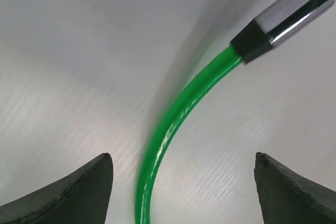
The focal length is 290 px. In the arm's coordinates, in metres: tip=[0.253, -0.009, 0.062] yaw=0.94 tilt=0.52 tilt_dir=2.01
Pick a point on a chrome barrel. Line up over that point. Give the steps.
Chrome barrel: at (292, 15)
Spot straight below the gripper: (164, 121)
Gap right in the image ≈ 0.066 m
Gap up in the image ≈ 0.068 m
Image right, in the arm's axes = (cos(yaw), sin(yaw)) = (cos(0.94), sin(0.94)) = (0.590, 0.808)
Image up, in the arm's axes = (-sin(yaw), cos(yaw)) = (-0.808, 0.590)
Move = gap right × image right + gap up × image up = 0.066 × (0.590, 0.808) + 0.068 × (-0.808, 0.590) = (-0.016, 0.093) m
New position = tip + move = (0.253, -0.009) + (-0.016, 0.093) = (0.237, 0.084) m
Length of the move = √((-0.016)² + 0.093²) = 0.094 m
Lined up already (within 0.02 m)? 0.094 ≥ 0.02, so no
